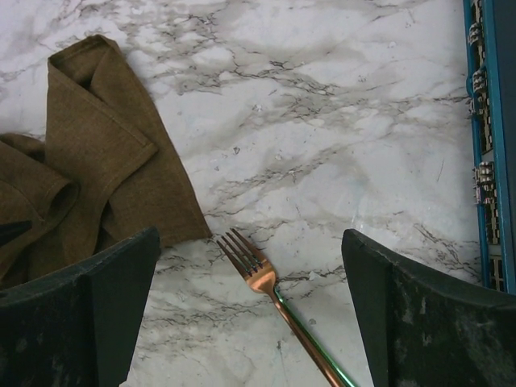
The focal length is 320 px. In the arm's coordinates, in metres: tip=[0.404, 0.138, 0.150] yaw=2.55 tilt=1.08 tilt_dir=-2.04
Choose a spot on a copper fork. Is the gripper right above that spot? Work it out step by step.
Copper fork: pixel (250, 261)
Spot straight below the gripper: (291, 246)
Offset right in the image ≈ -0.035 m
Offset up in the image ≈ -0.012 m
Image right, in the arm's axes = (cos(yaw), sin(yaw)) = (cos(2.55), sin(2.55)) = (-0.830, 0.558)
Image up, in the arm's axes = (-sin(yaw), cos(yaw)) = (-0.558, -0.830)
Move = offset right * image right + offset up * image up = -0.035 * (-0.830, 0.558) + (-0.012) * (-0.558, -0.830) = (0.036, -0.010) m
New position = tip + move = (0.404, 0.138) + (0.036, -0.010) = (0.440, 0.128) m
Distance to move = sqrt(0.036^2 + (-0.010)^2) = 0.037 m
Lined up (within 0.02 m)? 0.037 >= 0.02, so no
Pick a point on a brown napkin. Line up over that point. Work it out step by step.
Brown napkin: pixel (106, 177)
Spot straight below the gripper: (291, 246)
Offset right in the image ≈ -0.160 m
Offset up in the image ≈ 0.065 m
Image right, in the arm's axes = (cos(yaw), sin(yaw)) = (cos(2.55), sin(2.55)) = (-0.830, 0.558)
Image up, in the arm's axes = (-sin(yaw), cos(yaw)) = (-0.558, -0.830)
Move = offset right * image right + offset up * image up = -0.160 * (-0.830, 0.558) + 0.065 * (-0.558, -0.830) = (0.097, -0.143) m
New position = tip + move = (0.404, 0.138) + (0.097, -0.143) = (0.501, -0.005) m
Distance to move = sqrt(0.097^2 + (-0.143)^2) = 0.173 m
Lined up already (within 0.02 m)? 0.173 >= 0.02, so no
